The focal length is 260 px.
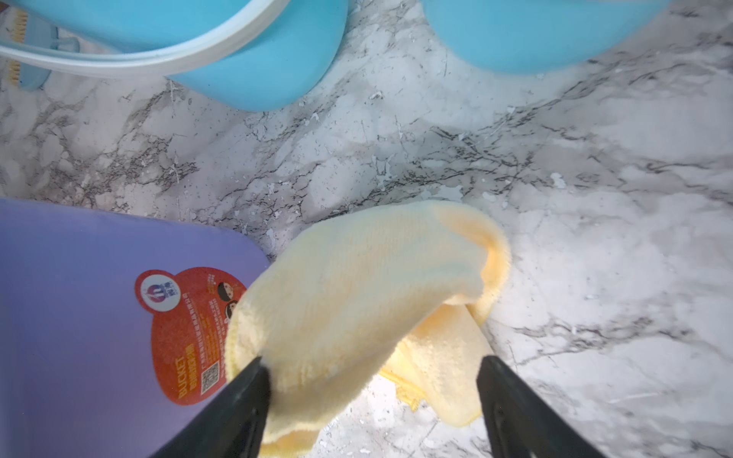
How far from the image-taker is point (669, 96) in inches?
6.57

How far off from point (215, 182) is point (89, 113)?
0.789 ft

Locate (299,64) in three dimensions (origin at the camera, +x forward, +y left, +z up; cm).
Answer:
(19.5, 5.2, 11.6)

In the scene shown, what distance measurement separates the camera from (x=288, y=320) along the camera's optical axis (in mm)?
97

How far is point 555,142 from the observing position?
18.5cm

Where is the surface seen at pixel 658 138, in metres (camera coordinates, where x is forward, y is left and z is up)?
(0.169, -0.191, 0.055)

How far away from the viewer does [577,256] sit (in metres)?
0.181

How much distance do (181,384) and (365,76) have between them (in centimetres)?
24.3

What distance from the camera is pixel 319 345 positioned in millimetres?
94

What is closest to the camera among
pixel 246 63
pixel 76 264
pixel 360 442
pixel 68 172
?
pixel 76 264

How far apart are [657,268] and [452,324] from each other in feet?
0.463

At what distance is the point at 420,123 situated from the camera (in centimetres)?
21.2

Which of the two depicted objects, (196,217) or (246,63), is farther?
(196,217)

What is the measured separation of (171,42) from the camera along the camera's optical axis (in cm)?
13.1

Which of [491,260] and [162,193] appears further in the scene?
[162,193]

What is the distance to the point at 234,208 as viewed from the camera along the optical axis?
0.870 ft

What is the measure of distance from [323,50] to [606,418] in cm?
32.5

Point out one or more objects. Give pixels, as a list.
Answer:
- cloth (356,294)
